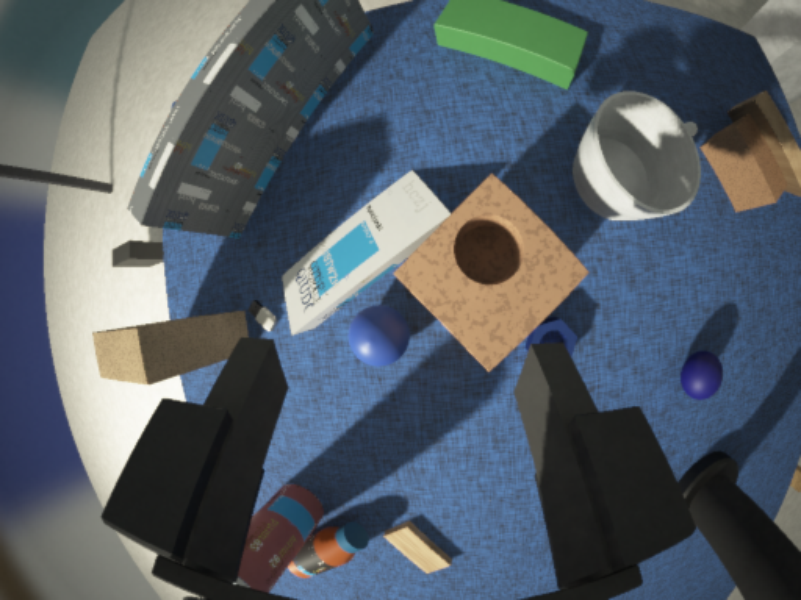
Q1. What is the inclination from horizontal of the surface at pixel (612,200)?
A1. 86°

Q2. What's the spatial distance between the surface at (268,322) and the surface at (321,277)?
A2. 7cm

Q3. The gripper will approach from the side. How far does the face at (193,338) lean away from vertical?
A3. 0°

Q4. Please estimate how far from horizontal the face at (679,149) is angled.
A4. 87°

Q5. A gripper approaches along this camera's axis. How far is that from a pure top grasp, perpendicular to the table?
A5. 13°

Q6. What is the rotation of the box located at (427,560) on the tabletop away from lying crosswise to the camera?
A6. 50°

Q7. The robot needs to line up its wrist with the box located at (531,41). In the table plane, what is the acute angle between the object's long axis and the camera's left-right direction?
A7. 25°

